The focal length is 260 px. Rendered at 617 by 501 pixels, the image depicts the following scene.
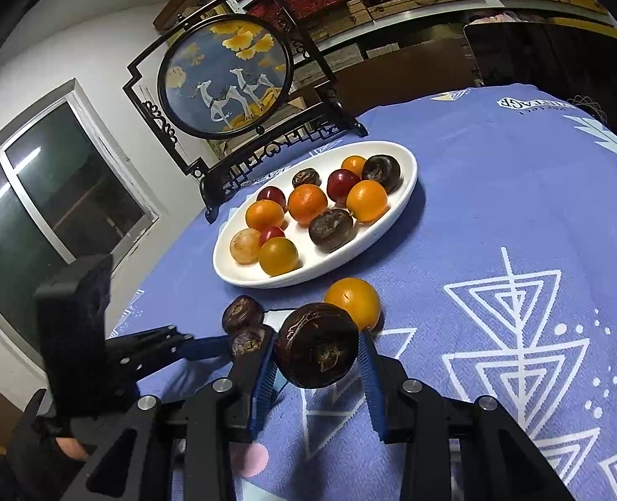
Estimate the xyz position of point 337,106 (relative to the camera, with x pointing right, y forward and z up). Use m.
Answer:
(0.059, 0.499, 0.312)

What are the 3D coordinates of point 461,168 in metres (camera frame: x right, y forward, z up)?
(0.168, 0.244, 0.096)

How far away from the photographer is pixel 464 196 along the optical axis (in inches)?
8.29

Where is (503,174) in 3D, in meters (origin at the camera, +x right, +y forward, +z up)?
(0.194, 0.200, 0.082)

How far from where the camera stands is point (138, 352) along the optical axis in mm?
159

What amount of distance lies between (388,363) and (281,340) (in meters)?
0.047

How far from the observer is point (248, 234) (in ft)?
0.934

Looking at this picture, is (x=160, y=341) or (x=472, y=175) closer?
(x=160, y=341)

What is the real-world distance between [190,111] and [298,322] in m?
0.578

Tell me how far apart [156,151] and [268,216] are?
4.622 ft

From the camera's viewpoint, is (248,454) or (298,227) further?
(298,227)

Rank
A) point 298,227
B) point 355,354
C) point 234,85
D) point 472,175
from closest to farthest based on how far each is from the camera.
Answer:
1. point 355,354
2. point 472,175
3. point 298,227
4. point 234,85

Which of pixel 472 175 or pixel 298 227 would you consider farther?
pixel 298 227

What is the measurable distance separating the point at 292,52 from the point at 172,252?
52.1 centimetres

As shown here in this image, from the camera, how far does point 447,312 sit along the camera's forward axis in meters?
0.142

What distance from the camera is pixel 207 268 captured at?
374mm

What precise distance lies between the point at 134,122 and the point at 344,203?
1.536 metres

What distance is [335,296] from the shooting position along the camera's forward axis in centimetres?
16.0

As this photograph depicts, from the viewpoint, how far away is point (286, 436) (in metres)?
0.130

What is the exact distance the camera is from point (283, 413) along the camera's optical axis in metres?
0.145

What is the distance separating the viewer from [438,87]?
87.7 cm

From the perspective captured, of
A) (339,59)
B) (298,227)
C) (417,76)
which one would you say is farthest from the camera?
(339,59)

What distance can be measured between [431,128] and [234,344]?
41.5cm
